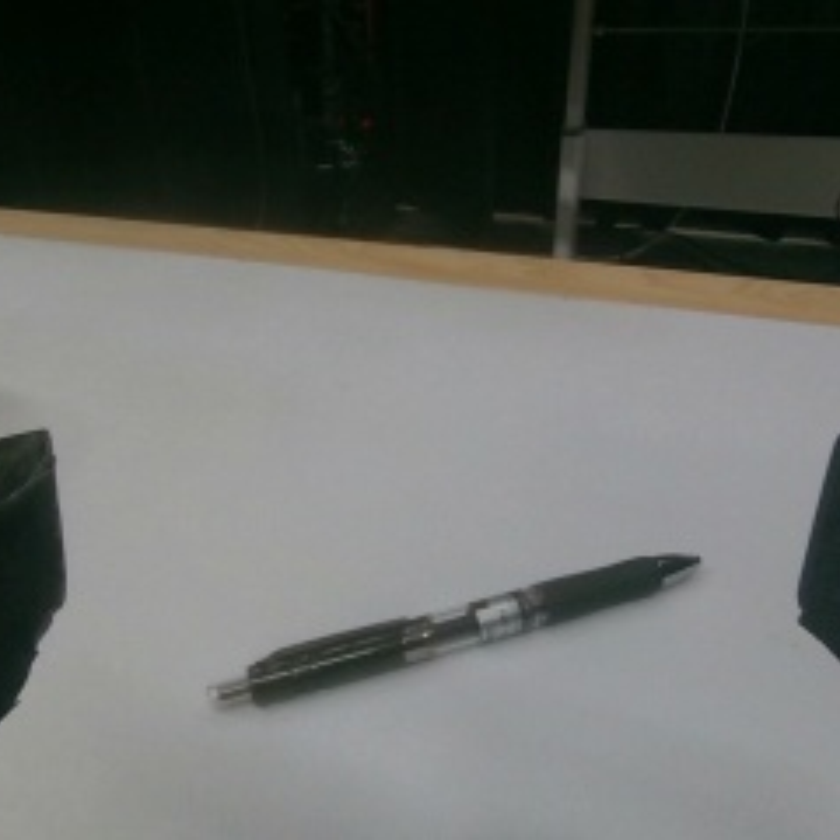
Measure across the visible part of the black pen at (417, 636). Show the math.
True size: about 14.8 cm
Endpoints: (210, 694), (699, 559)
Size in pixels = sqrt((699 - 210)^2 + (694 - 559)^2) = 507 px
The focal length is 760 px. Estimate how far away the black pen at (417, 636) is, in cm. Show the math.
Depth = focal length * true size / size in pixels = 760 * 14.8 / 507 = 22.2 cm
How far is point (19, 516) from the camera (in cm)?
7.6
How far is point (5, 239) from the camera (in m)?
0.542
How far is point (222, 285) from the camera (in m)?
0.446
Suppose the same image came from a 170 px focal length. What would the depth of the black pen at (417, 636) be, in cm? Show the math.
Depth = focal length * true size / size in pixels = 170 * 14.8 / 507 = 5.0 cm
